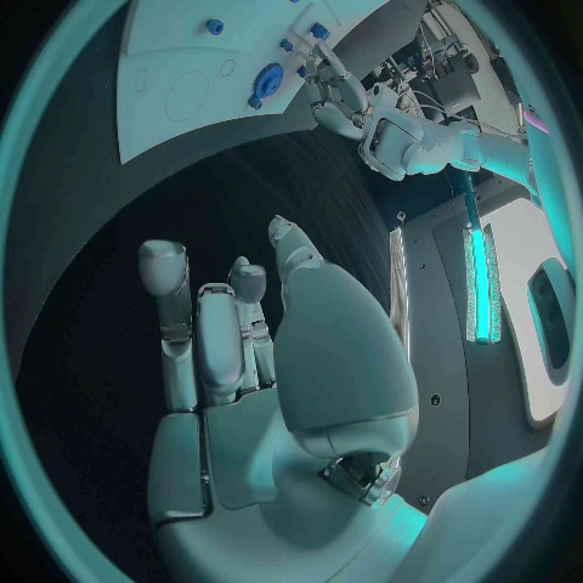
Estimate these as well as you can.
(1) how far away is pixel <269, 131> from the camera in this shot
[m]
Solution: The depth is 0.400 meters.
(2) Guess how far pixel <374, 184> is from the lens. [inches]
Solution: About 93.3 inches.
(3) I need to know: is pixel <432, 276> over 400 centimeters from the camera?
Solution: no
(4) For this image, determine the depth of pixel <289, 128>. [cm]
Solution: 47.6 centimeters from the camera.
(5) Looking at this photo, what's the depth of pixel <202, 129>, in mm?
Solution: It's about 199 millimeters away.
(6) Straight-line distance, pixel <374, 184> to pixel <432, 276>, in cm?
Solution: Around 158.9 centimeters, point to point.
